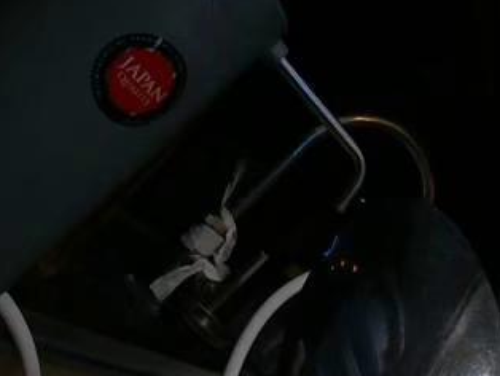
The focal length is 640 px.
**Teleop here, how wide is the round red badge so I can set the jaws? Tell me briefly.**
It's about 44 mm across.

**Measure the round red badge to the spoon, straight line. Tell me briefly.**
~256 mm

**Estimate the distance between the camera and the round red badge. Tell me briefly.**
Close to 310 mm.

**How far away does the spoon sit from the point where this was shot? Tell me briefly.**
Depth: 106 mm.

